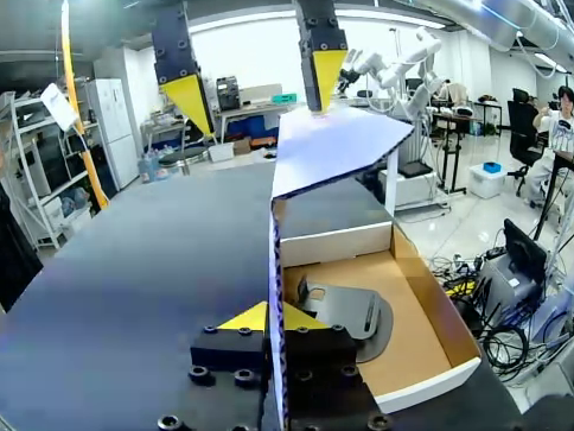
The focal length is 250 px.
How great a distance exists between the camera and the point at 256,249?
33.5 cm

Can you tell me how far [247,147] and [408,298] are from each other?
411.3 centimetres

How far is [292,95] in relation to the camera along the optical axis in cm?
409.0

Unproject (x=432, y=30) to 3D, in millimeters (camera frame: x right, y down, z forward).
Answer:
(3430, -4240, 3862)

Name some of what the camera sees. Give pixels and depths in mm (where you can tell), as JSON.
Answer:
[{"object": "lid", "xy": [335, 138]}, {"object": "box", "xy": [429, 312], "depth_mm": 191}, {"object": "phone stand", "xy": [350, 312], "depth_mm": 195}]

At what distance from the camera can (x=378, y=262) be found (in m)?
0.274

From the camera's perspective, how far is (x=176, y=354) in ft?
0.632

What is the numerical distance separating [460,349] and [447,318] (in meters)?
0.033

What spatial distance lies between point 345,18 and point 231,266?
5378 mm

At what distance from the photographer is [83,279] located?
0.980ft

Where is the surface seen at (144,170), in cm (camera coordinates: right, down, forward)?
(-220.5, -70.1, 339.3)

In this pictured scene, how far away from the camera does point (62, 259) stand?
358mm

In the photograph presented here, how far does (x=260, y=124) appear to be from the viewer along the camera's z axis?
14.039ft

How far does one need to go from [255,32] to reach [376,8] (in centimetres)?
247.9

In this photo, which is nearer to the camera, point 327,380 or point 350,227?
point 327,380

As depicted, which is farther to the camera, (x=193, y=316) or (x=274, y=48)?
(x=274, y=48)

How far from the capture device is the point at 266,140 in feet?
13.968

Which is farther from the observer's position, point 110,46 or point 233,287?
point 110,46
